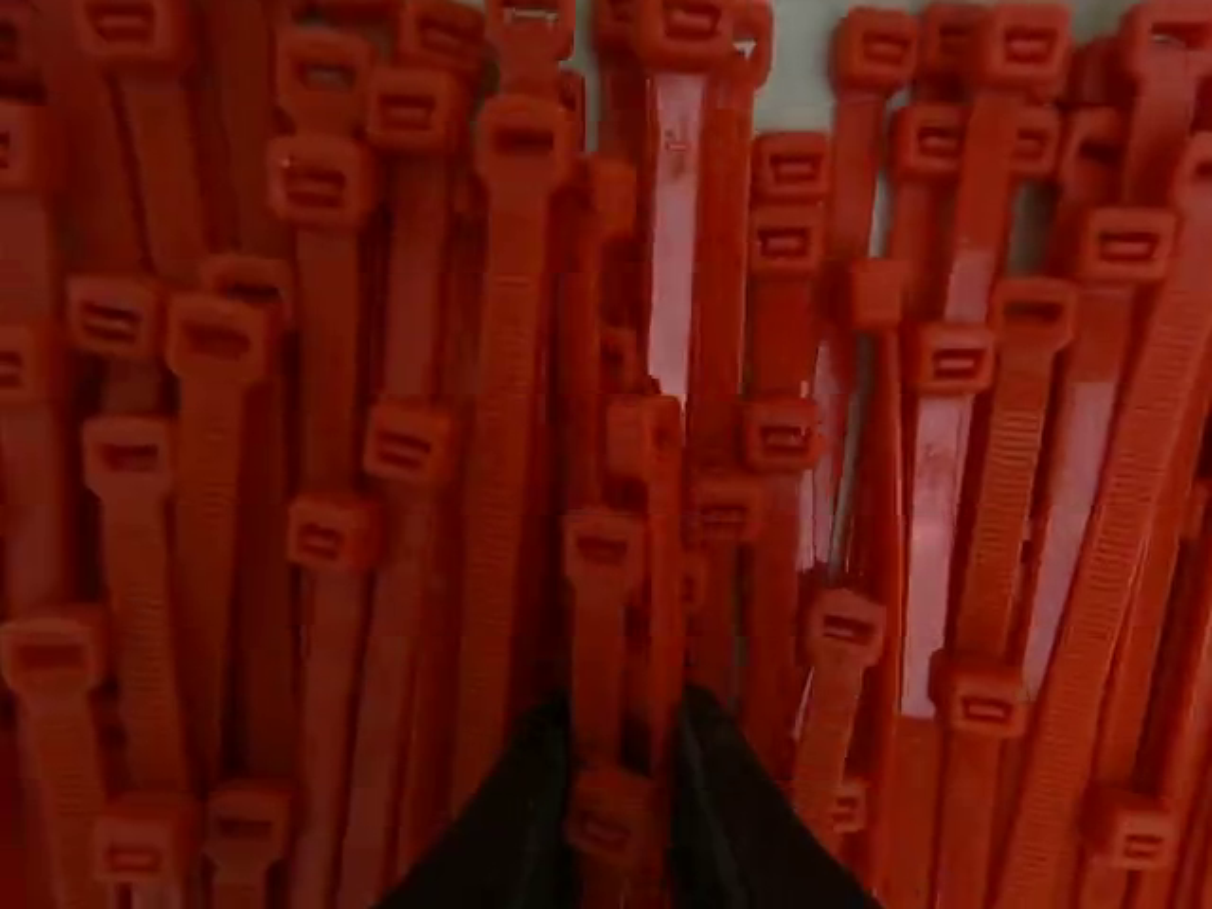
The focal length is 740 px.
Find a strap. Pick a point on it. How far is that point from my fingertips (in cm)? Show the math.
Where the fingertips would meet: at (626, 730), depth ≈ 9.5 cm
Strap: at (127, 449), depth ≈ 7.9 cm
Forward = object depth - fingertip depth = 7.9 - 9.5 = -1.6 cm
Right of the fingertips ≈ -5.4 cm
Down from the fingertips ≈ -3.6 cm
Distance = √(forward² + right² + down²) = √((-1.6)² + (-5.4)² + (-3.6)²) = 6.7 cm
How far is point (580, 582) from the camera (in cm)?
8.2
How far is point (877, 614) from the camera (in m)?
0.090
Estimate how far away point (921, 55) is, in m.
0.087
